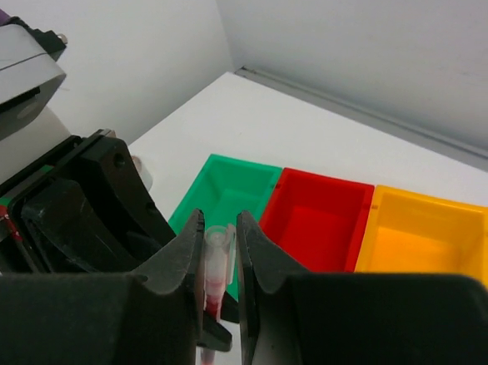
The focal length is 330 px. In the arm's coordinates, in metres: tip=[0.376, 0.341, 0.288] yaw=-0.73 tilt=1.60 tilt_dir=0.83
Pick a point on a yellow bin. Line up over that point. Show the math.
Yellow bin: pixel (416, 232)
Spot straight below the gripper: below the picture
Offset right in the picture ~ 0.178 m
Offset up in the picture ~ 0.136 m
Picture right, in the arm's axes = (cos(yaw), sin(yaw)) = (cos(-0.73), sin(-0.73)) = (0.745, -0.667)
Picture up, in the arm's axes = (-sin(yaw), cos(yaw)) = (0.667, 0.745)
Move = offset right * picture right + offset up * picture up = 0.178 * (0.745, -0.667) + 0.136 * (0.667, 0.745) = (0.223, -0.017) m
Target = tip + move = (0.376, 0.341) + (0.223, -0.017) = (0.599, 0.324) m
Distance to move = sqrt(0.223**2 + (-0.017)**2) = 0.224 m
Lined up before the move (within 0.02 m)? 0.224 >= 0.02, so no
